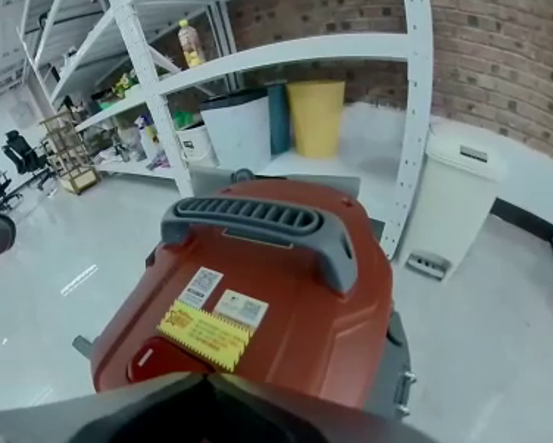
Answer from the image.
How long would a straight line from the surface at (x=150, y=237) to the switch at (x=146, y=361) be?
967 millimetres

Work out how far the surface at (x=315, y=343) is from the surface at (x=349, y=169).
813 millimetres

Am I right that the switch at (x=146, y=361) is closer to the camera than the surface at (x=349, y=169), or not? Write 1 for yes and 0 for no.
1

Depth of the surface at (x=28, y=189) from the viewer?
2798 millimetres

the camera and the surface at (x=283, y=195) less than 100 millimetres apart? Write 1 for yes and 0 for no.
0

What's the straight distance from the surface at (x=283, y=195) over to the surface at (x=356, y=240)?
75 millimetres

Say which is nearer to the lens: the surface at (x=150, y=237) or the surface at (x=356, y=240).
the surface at (x=356, y=240)

